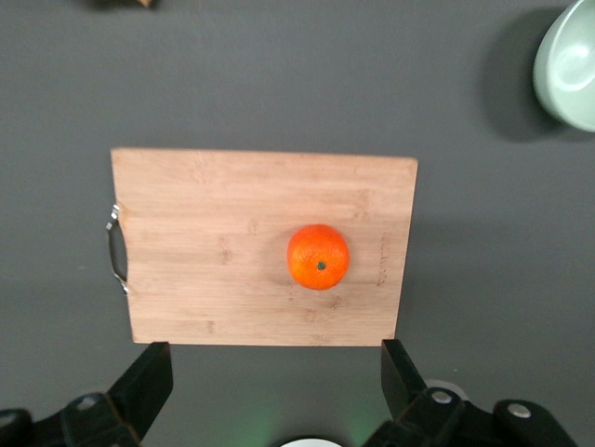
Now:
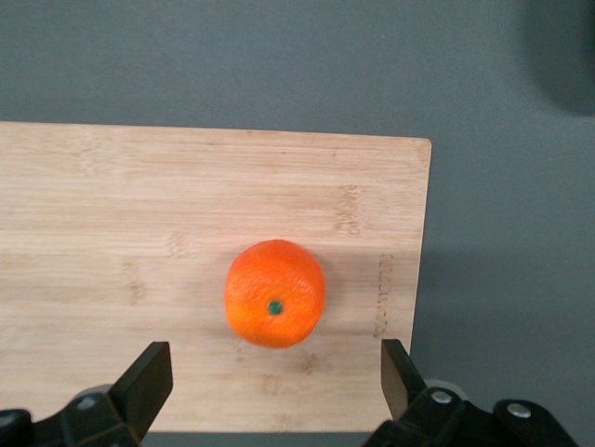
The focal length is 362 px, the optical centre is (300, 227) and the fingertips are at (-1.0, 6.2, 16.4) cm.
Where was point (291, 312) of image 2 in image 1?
[330, 268]
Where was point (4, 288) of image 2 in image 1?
[143, 253]
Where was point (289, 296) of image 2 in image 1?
[330, 259]
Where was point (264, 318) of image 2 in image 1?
[315, 272]
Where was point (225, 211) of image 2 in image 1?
[285, 206]
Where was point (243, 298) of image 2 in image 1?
[302, 260]
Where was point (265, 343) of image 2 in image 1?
[314, 286]
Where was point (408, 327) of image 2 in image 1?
[399, 279]
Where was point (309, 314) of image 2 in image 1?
[340, 269]
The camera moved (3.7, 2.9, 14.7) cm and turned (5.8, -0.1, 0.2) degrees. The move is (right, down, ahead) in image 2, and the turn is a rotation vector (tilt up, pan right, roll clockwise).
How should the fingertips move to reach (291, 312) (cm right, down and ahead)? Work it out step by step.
In image 1: (330, 268)
Lens distortion: small
Without the rotation = (330, 268) rotated by (-5.8, 0.1, -0.2) degrees = (331, 306)
Disparity in x = 331 - 291 = 40 px
Pixels from centre = 331 - 300 = 31 px
Depth = (focal length * move right - pixels from centre * move ahead) / disparity = (362 * 3.7 - 31 * 14.7) / 40 = (1339.4 - 455.7) / 40 = 883.7 / 40 = 22.1 cm
Right of the camera = (x - centre x) * depth / focal length = (291 - 300) * 22.1 / 362 = -0.5 cm
Down from the camera = (y - centre y) * depth / focal length = (312 - 227) * 22.1 / 362 = 5.2 cm
From the fingertips = (right, down, depth) - fingertips = (-0.5, 5.2, 22.1) - (-1.0, 6.2, 16.4) = (0.5, -1.0, 5.7) cm
Between the fingers? no
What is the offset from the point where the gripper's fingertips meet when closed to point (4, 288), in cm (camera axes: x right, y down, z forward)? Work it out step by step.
In image 1: (143, 253)
Lens distortion: small
Without the rotation = (143, 253) rotated by (-5.8, 0.1, -0.2) degrees = (142, 291)
Disparity in x = 142 - 4 = 138 px
Pixels from centre = 142 - 300 = -158 px
Depth = (focal length * move right - pixels from centre * move ahead) / disparity = (362 * 3.7 - (-158) * 14.7) / 138 = (1339.4 - (-2322.6)) / 138 = 3662 / 138 = 26.5 cm
Right of the camera: about -22.0 cm
Down from the camera: about 4.5 cm
From the fingertips = (right, down, depth) - fingertips = (-22.0, 4.5, 26.5) - (-1.0, 6.2, 16.4) = (-21.0, -1.7, 10.1) cm
Between the fingers? no
